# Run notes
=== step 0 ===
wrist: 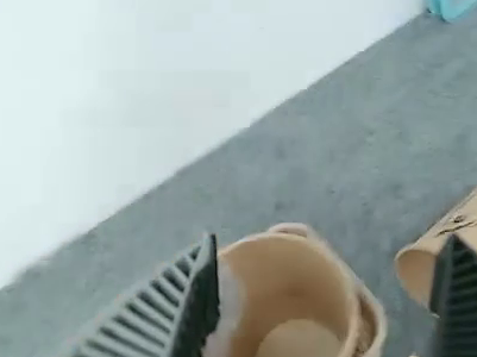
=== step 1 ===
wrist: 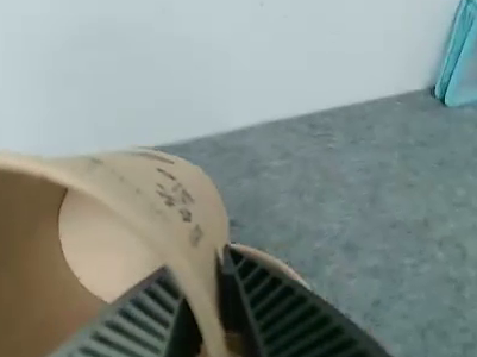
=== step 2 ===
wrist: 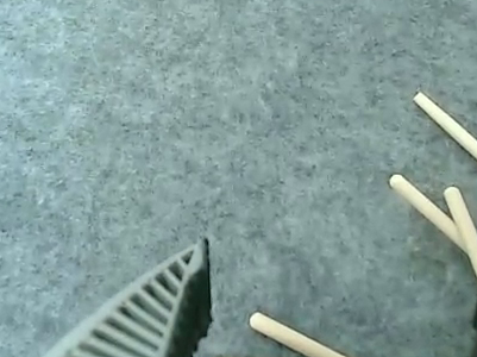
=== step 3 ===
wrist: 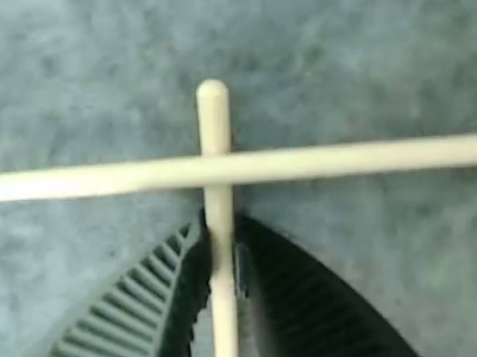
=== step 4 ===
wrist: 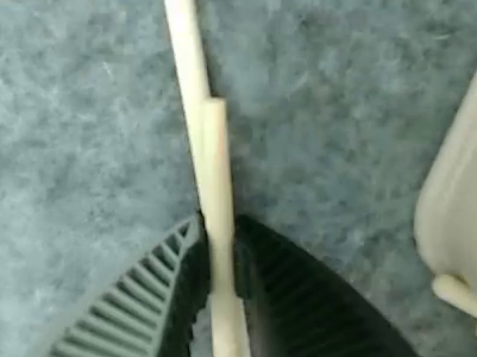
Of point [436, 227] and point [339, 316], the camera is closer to point [339, 316].
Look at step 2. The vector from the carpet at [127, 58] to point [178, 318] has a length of 14.0 centimeters.
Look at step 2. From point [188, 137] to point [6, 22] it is 9.0 centimeters.
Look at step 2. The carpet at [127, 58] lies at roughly 21.5 centimeters from the camera.
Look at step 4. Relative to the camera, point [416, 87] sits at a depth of 11.4 centimeters.
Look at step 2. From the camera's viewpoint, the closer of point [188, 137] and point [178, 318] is point [178, 318].
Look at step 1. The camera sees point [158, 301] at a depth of 10.7 centimeters.
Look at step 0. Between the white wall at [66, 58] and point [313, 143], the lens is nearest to the white wall at [66, 58].
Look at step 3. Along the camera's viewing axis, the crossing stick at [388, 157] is 10.2 centimeters out.
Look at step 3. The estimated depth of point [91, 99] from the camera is 11.1 centimeters.
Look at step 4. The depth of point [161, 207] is 12.3 centimeters.
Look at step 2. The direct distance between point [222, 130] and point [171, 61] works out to 3.7 centimeters.
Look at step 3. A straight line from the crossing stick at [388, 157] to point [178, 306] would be 4.9 centimeters long.
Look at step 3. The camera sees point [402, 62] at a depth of 10.2 centimeters.
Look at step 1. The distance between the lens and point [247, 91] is 49.2 centimeters.
